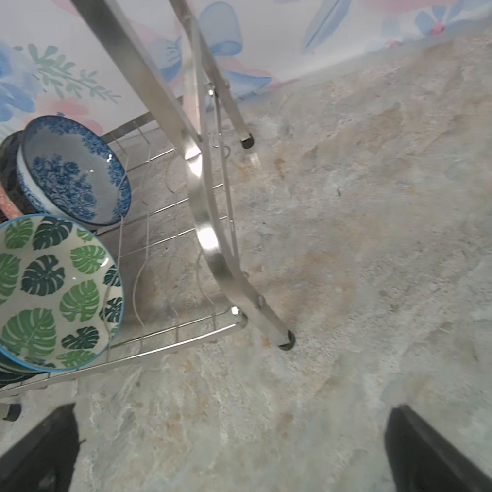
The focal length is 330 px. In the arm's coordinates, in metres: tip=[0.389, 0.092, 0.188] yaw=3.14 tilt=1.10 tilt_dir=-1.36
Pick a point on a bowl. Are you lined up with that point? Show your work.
Bowl: pixel (45, 279)
Where the gripper would land if lowered vertically: (326, 448)
Error right in the picture ≈ -0.215 m
Error up in the picture ≈ 0.126 m
Picture right, in the arm's axes = (cos(yaw), sin(yaw)) = (cos(3.14), sin(3.14)) = (-1.000, 0.002)
Picture up, in the arm's axes = (-sin(yaw), cos(yaw)) = (-0.002, -1.000)
Move = error right * picture right + error up * picture up = -0.215 * (-1.000, 0.002) + 0.126 * (-0.002, -1.000) = (0.215, -0.126) m
Goal = tip + move = (0.389, 0.092) + (0.215, -0.126) = (0.604, -0.034) m
Length of the move = sqrt(0.215^2 + (-0.126)^2) = 0.249 m
Lined up (within 0.02 m)? 0.249 >= 0.02, so no
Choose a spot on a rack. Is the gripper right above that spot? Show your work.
Rack: pixel (168, 312)
Where the gripper would land if lowered vertically: (326, 448)
Error right in the picture ≈ -0.140 m
Error up in the picture ≈ 0.116 m
Picture right, in the arm's axes = (cos(yaw), sin(yaw)) = (cos(3.14), sin(3.14)) = (-1.000, 0.002)
Picture up, in the arm's axes = (-sin(yaw), cos(yaw)) = (-0.002, -1.000)
Move = error right * picture right + error up * picture up = -0.140 * (-1.000, 0.002) + 0.116 * (-0.002, -1.000) = (0.140, -0.116) m
Goal = tip + move = (0.389, 0.092) + (0.140, -0.116) = (0.529, -0.024) m
Length of the move = sqrt(0.140^2 + (-0.116)^2) = 0.182 m
Lined up (within 0.02 m)? 0.182 >= 0.02, so no
